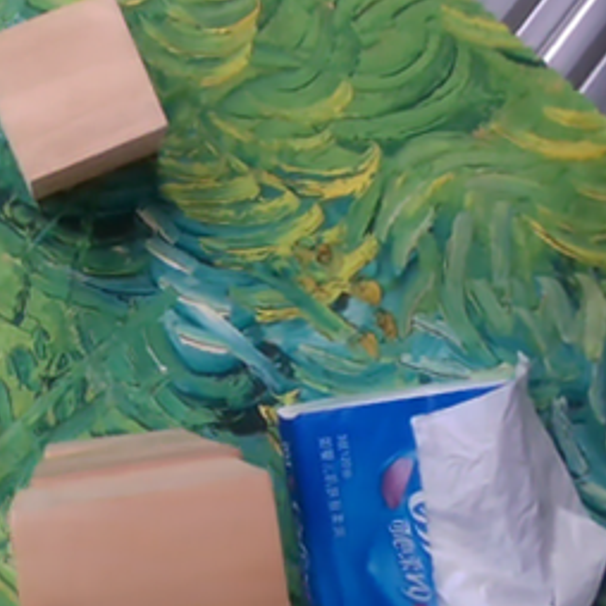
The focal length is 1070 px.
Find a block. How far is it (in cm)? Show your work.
Location: (63, 67)
Edge pixels: (40, 17), (103, 172)
Size in pixels = √((103 − 40)² + (172 − 17)²) = 167 px
Real size ≈ 6.5 cm
Depth = focal length × real size / size in pixels = 1070 × 6.5 / 167 = 41.6 cm
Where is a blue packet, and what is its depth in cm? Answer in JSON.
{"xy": [349, 437], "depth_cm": 44.1}
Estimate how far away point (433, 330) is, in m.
0.491
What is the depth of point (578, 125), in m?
0.504
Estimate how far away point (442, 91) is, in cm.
49.8
